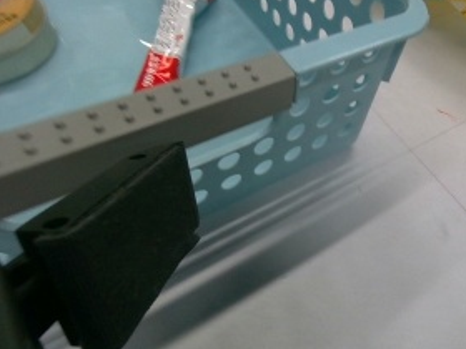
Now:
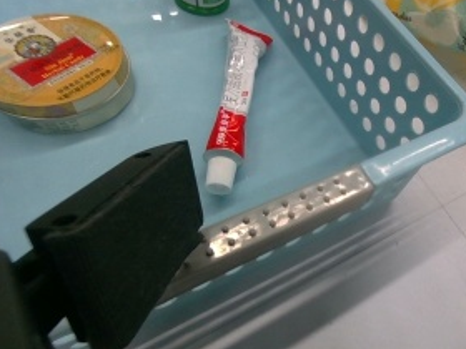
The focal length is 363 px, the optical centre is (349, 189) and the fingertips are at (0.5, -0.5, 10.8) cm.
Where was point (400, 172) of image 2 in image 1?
[332, 61]
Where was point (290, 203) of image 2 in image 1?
[184, 89]
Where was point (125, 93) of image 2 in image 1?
[42, 45]
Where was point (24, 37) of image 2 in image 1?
out of view
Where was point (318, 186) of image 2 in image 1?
[223, 73]
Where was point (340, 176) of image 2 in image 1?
[251, 63]
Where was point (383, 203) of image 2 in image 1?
[339, 144]
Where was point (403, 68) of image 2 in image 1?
out of view
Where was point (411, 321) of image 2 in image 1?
[379, 270]
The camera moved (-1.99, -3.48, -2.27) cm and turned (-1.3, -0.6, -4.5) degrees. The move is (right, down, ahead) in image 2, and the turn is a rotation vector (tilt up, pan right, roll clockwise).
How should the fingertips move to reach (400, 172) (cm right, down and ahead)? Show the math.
In image 1: (332, 61)
Lens distortion: small
Without the rotation = (332, 61) rotated by (1.3, 0.6, 4.5) degrees = (346, 51)
Shift in y = 51 - 172 = -121 px
Pixels from centre = 51 - 189 = -138 px
Depth = (focal length × move down - pixels from centre × move ahead) / shift = (363 × (-3.48) - (-138) × (-2.27)) / (-121) = (-1263.24 - 313.26) / (-121) = -1576.5 / (-121) = 13.0 cm
Right of the camera = (x - centre x) × depth / focal length = (400 - 349) × 13.0 / 363 = 1.8 cm
Down from the camera = (y - centre y) × depth / focal length = (172 - 189) × 13.0 / 363 = -0.6 cm
From the fingertips = (right, down, depth) - fingertips = (1.8, -0.6, 13.0) - (0.5, -0.5, 10.8) = (1.3, -0.1, 2.2) cm
Would closing now pinch that exact spot? no
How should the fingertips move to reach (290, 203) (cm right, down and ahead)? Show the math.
In image 1: (184, 89)
Lens distortion: small
Without the rotation = (184, 89) rotated by (1.3, 0.6, 4.5) degrees = (196, 68)
Shift in y = 68 - 203 = -135 px
Pixels from centre = 68 - 189 = -121 px
Depth = (focal length × move down - pixels from centre × move ahead) / shift = (363 × (-3.48) - (-121) × (-2.27)) / (-135) = (-1263.24 - 274.67) / (-135) = -1537.91 / (-135) = 11.4 cm
Right of the camera = (x - centre x) × depth / focal length = (290 - 349) × 11.4 / 363 = -1.9 cm
Down from the camera = (y - centre y) × depth / focal length = (203 - 189) × 11.4 / 363 = 0.4 cm
From the fingertips = (right, down, depth) - fingertips = (-1.9, 0.4, 11.4) - (0.5, -0.5, 10.8) = (-2.4, 0.9, 0.6) cm
Would closing now pinch that exact spot? maybe
